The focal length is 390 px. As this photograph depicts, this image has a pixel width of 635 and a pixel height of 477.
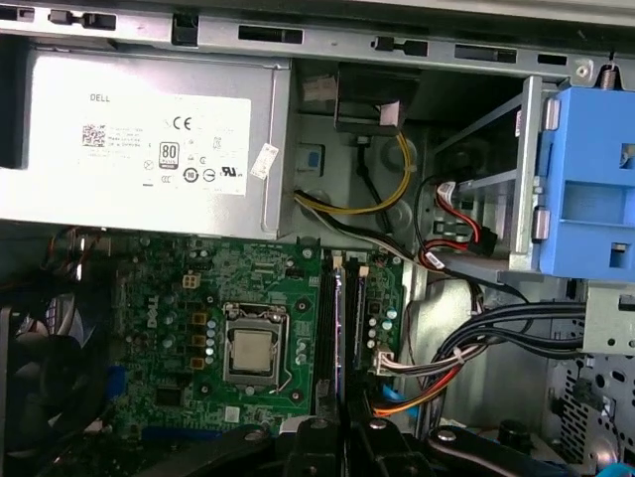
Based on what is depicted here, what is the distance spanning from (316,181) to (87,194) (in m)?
0.185

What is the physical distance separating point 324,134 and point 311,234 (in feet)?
0.272

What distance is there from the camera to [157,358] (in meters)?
0.320

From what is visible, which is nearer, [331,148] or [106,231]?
[106,231]

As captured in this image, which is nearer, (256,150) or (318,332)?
(256,150)

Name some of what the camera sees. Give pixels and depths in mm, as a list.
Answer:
- blue drive bracket [594,180]: 165 mm
- processor socket [248,348]: 315 mm
- power supply [138,130]: 174 mm
- green motherboard [198,298]: 319 mm

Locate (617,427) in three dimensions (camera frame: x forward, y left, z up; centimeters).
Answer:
(27.9, -21.6, -13.2)

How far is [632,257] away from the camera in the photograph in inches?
6.62

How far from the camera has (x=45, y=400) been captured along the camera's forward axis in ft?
0.686

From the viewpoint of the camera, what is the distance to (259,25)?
0.164 meters

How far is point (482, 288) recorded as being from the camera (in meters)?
0.291

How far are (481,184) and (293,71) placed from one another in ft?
0.407

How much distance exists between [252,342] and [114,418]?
5.24 inches

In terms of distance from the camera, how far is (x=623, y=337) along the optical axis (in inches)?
6.96

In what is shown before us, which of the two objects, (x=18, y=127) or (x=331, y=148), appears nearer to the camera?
(x=18, y=127)

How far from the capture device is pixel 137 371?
320 millimetres

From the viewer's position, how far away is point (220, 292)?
31.9 cm

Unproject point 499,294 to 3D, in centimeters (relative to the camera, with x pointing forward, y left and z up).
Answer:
(27.1, -12.7, -3.5)
